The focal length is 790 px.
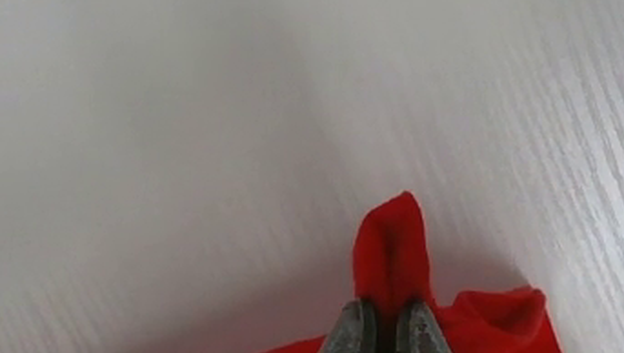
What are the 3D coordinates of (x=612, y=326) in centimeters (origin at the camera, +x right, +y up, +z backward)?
(9.0, -4.5, -22.4)

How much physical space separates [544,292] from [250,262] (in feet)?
0.292

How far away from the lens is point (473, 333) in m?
0.225

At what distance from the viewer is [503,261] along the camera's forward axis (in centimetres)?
22.8

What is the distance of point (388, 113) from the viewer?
231 mm

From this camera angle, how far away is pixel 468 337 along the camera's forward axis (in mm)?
226

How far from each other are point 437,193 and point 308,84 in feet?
0.163

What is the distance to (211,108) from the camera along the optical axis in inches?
9.44

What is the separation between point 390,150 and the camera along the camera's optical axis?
0.232 m

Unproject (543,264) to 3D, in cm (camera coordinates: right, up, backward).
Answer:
(6.9, -2.6, -22.7)

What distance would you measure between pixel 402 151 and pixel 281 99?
0.128 ft

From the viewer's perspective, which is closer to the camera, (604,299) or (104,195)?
(604,299)

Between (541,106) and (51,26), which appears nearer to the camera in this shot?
(541,106)

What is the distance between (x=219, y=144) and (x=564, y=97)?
0.337 feet

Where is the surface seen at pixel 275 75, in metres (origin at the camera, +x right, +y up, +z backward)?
(-0.010, 0.029, -0.236)

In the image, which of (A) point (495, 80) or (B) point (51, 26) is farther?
(B) point (51, 26)

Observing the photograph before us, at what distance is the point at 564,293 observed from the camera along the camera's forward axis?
0.742 ft

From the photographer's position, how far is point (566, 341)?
0.227 metres

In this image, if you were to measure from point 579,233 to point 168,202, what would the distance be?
4.85 inches

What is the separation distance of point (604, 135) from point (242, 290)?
117 mm

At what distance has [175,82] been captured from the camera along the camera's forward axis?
0.241 meters
